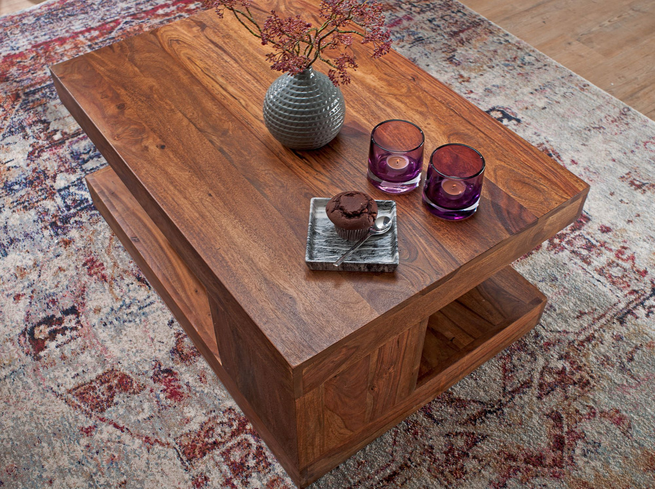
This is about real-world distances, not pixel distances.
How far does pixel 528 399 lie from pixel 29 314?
46.5 inches

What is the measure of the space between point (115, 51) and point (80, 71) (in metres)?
0.11

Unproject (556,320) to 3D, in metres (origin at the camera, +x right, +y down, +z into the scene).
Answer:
(0.55, 0.18, 1.47)

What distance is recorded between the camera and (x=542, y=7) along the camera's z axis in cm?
253

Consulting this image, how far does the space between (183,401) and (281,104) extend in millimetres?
665

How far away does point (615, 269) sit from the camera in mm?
1570

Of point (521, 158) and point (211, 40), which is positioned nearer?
point (521, 158)

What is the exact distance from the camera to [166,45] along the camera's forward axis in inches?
58.8

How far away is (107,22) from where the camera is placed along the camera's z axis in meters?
2.39

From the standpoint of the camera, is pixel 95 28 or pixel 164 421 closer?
pixel 164 421

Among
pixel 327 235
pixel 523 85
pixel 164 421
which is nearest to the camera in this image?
pixel 327 235

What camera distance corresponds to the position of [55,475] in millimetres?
1205

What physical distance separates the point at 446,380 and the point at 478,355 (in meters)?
0.09

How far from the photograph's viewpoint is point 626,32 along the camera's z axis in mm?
2398

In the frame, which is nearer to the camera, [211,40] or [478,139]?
[478,139]

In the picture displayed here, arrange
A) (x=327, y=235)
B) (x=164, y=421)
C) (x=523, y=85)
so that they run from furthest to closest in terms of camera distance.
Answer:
(x=523, y=85) → (x=164, y=421) → (x=327, y=235)

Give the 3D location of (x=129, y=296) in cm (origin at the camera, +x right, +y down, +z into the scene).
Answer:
(-49, 13, 152)

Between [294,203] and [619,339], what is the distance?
0.86 m

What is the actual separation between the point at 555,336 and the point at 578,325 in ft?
0.23

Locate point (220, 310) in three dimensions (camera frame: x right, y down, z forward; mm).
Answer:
(-199, 123, 1132)

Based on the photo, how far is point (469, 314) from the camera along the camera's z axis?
136 cm

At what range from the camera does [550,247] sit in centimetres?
162

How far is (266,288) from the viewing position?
971 millimetres
